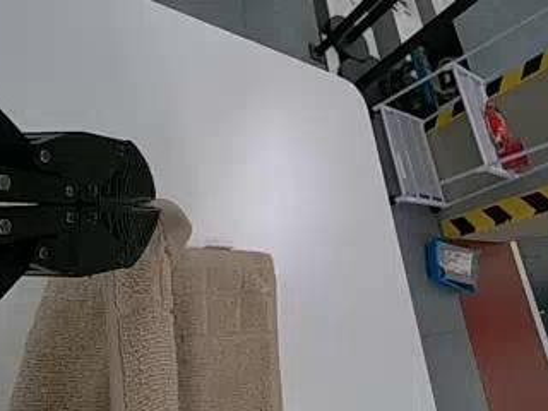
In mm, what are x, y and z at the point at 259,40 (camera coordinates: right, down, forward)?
(-66, -763, 1705)

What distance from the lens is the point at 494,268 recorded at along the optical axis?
2267 mm

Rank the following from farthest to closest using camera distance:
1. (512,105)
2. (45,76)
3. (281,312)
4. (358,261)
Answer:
1. (512,105)
2. (358,261)
3. (281,312)
4. (45,76)

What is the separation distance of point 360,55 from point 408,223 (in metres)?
1.020

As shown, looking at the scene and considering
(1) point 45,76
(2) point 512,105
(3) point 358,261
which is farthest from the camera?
(2) point 512,105

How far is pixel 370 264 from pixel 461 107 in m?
1.935

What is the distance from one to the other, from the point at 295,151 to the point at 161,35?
0.178 meters

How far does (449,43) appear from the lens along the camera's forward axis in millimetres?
2191

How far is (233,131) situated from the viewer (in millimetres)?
373

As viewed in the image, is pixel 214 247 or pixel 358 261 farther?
pixel 358 261

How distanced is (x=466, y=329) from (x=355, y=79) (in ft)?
4.751

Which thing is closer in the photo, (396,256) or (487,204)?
(396,256)

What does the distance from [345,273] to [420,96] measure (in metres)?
2.190

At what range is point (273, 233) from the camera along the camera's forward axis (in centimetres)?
36.3

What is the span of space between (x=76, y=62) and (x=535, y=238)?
334.2cm

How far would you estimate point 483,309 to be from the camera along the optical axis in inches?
80.02

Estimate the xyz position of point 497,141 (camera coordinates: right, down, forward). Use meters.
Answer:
(0.998, -0.287, 1.624)

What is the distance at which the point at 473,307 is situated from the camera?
1.980m

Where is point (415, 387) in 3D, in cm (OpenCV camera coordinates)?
(15.3, 19.7, 39.6)

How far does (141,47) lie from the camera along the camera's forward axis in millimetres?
341

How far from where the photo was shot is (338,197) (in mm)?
429

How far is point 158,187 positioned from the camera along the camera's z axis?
31.2 centimetres

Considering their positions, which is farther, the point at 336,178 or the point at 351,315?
the point at 336,178
